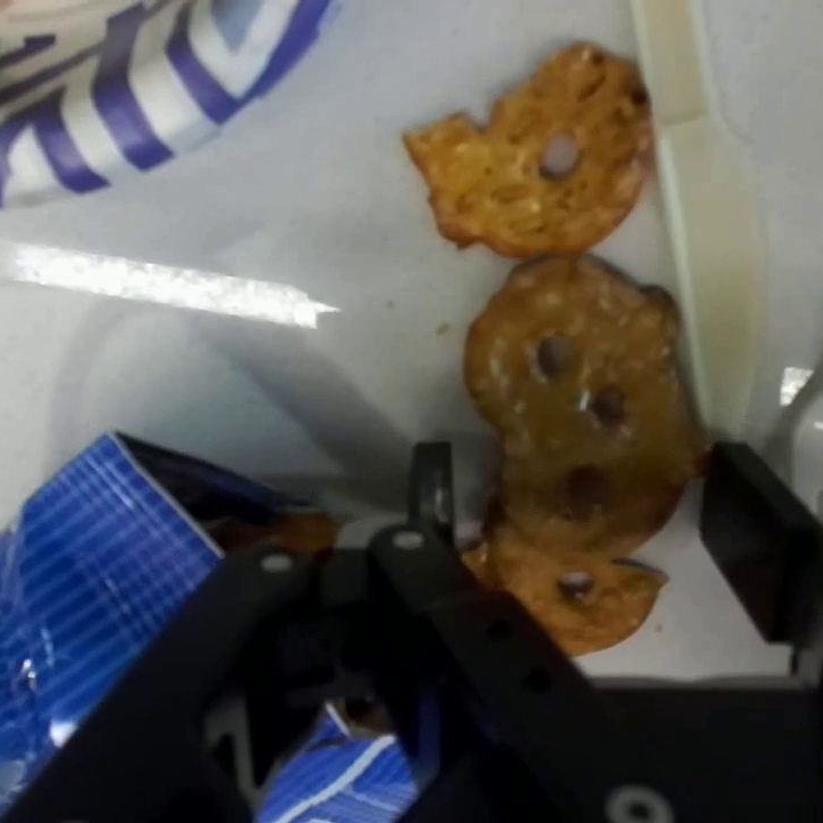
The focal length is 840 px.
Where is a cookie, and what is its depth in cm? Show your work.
Position in the image: (517, 204)
Endpoints: (436, 223), (648, 110)
Apparent size = sqrt((648 - 436)**2 + (223 - 110)**2) = 240 px
True size ~ 4.1 cm
Depth = focal length * true size / apparent size = 840 * 4.1 / 240 = 14.3 cm
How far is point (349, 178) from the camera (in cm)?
15.2
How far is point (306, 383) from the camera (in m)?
0.166
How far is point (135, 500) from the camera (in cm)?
12.7
